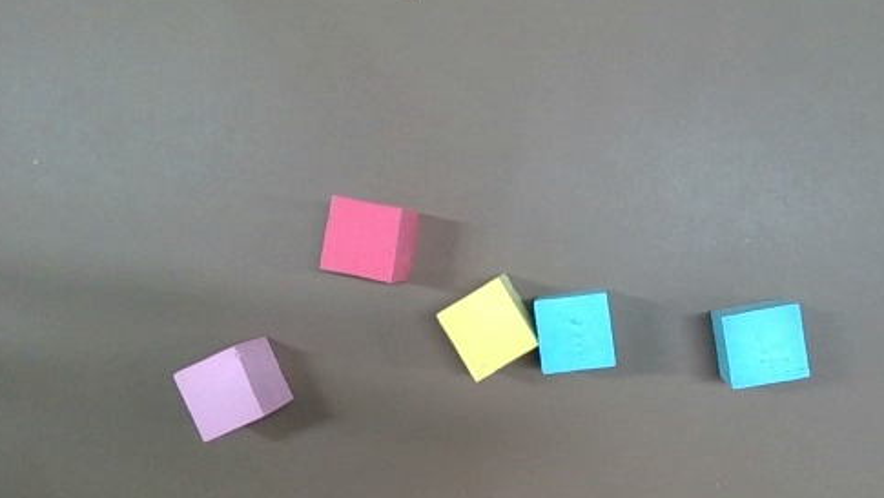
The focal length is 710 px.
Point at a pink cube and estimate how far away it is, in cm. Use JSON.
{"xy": [369, 241], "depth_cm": 55.9}
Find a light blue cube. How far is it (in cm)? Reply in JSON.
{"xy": [762, 347], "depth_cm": 54.5}
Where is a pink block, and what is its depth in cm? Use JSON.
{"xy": [232, 387], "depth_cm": 57.0}
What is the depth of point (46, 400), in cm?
65.5
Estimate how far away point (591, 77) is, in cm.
59.0
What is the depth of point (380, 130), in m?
0.607
